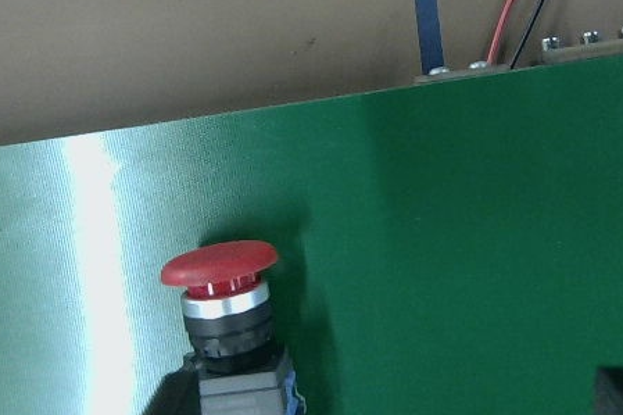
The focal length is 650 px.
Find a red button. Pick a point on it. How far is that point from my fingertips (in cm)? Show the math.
Where the fingertips would meet: pixel (393, 383), depth ≈ 16.0 cm
Red button: pixel (221, 269), depth ≈ 21.7 cm
Ahead = object depth − fingertip depth = 21.7 − 16.0 = 5.7 cm
Right of the fingertips ≈ -5.4 cm
Down from the fingertips ≈ -1.8 cm
Straight-line distance = √(ahead² + right² + down²) = √(5.7² + (-5.4)² + (-1.8)²) = 8.1 cm
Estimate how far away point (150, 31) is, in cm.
30.6
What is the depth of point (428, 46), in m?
0.300
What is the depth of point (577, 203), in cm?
23.1
